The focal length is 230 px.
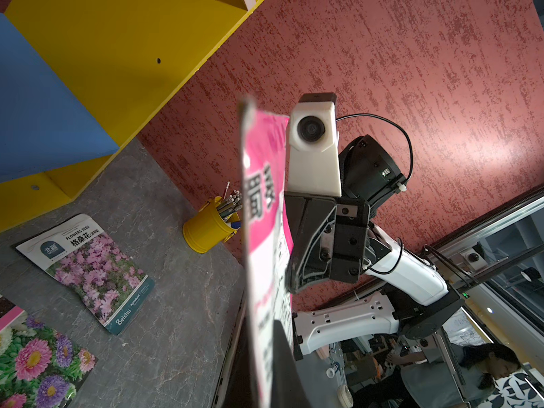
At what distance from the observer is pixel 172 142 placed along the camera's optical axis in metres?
0.685

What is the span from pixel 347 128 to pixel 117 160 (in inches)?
23.15

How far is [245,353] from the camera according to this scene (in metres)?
0.076

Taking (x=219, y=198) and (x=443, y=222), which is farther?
(x=443, y=222)

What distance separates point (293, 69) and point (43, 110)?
52.5 cm

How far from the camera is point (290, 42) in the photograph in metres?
0.582

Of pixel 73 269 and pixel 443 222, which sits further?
pixel 443 222

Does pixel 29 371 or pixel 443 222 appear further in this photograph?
pixel 443 222

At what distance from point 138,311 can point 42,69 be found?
35.4 cm

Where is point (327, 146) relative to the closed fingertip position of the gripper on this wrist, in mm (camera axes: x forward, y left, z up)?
(91, -47, 94)

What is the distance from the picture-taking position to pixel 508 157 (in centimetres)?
63.8

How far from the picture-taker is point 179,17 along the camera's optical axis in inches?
10.90

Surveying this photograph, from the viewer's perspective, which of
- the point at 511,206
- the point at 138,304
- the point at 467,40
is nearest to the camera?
the point at 138,304

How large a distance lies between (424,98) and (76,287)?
2.684 feet

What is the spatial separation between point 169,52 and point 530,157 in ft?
2.949

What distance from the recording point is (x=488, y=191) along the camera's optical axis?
672mm

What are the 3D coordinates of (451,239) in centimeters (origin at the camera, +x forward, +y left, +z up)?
(71.6, -54.7, -10.2)

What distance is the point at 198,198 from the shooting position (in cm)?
73.9

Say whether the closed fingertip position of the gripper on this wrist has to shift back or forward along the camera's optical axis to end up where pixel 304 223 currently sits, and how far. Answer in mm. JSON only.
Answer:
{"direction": "forward", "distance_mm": 82}

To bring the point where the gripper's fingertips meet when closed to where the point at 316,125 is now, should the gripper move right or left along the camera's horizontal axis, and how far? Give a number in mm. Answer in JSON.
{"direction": "right", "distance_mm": 38}

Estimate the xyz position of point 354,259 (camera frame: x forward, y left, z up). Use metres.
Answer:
(0.201, -0.071, -0.045)

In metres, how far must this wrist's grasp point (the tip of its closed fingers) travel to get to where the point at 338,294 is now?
0.808

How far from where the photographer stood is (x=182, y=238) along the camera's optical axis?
0.565m

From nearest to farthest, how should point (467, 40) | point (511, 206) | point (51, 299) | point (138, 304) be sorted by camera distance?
point (51, 299), point (138, 304), point (467, 40), point (511, 206)

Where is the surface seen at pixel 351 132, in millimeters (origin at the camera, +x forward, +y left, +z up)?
(643, -221, 186)

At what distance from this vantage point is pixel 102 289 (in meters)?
0.342
